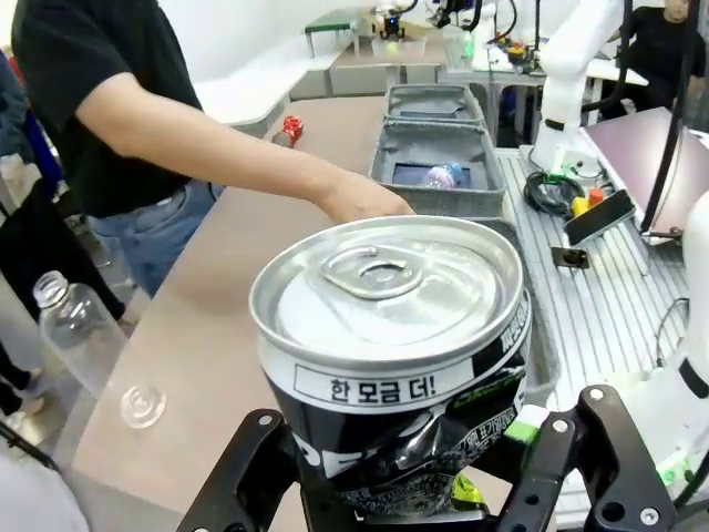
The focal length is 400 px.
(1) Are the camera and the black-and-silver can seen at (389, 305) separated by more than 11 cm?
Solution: No.
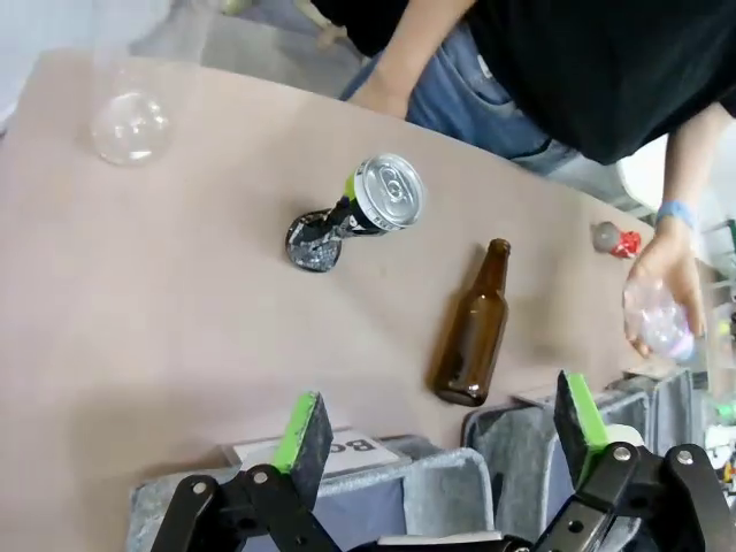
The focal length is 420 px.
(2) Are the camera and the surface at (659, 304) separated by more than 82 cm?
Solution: No.
